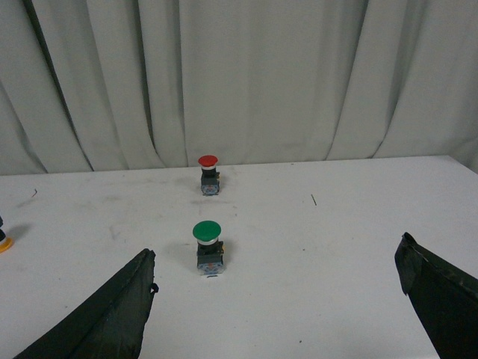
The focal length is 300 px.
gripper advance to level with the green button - 23.9 cm
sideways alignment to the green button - left: 5.3 cm
